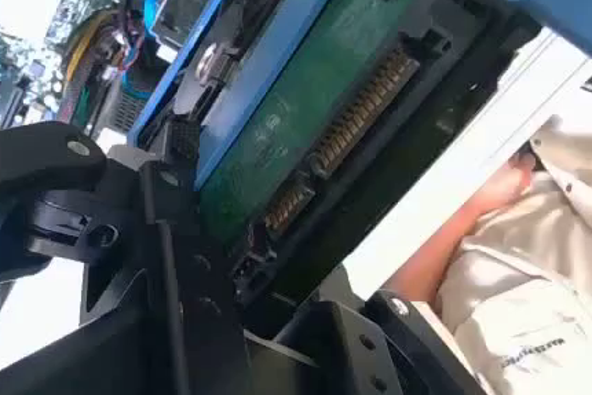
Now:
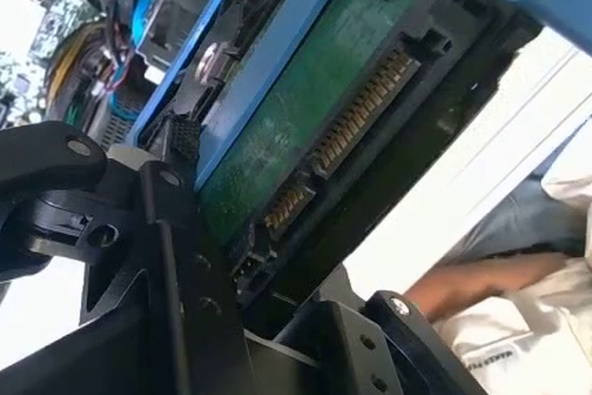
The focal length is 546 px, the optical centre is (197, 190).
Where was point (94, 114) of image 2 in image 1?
[105, 97]
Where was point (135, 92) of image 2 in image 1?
[146, 73]
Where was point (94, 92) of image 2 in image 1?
[104, 77]
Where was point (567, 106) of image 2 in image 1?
[547, 90]
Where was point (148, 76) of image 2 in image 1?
[160, 54]
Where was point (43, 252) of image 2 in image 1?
on the gripper
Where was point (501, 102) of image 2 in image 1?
hidden
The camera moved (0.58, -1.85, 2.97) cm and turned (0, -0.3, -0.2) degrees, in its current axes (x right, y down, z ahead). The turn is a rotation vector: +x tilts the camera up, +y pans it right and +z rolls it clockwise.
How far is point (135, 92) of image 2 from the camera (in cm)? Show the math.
In image 1: (146, 73)
Lens distortion: small
Corrected for the turn = (146, 73) rotated by (0, 0.3, 0.2) degrees = (149, 73)
Shift in y = 73 − 92 = -19 px
Pixels from centre = 73 − 190 = -117 px
Depth = (focal length × move down − pixels from centre × move ahead) ÷ shift = (546 × (-1.85) − (-117) × 2.97) ÷ (-19) = (-1010.1 − (-347.49)) ÷ (-19) = -662.61 ÷ (-19) = 34.9 cm
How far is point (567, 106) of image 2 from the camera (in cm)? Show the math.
In image 1: (547, 90)
Lens distortion: small
Corrected for the turn = (547, 90) rotated by (0, 0.3, 0.2) degrees = (551, 91)
Shift in x = 551 − 567 = -16 px
Pixels from centre = 551 − 197 = 354 px
Depth = (focal length × move right − pixels from centre × move ahead) ÷ shift = (546 × 0.58 − 354 × 2.97) ÷ (-16) = (316.68 − 1051.38) ÷ (-16) = -734.7 ÷ (-16) = 45.9 cm
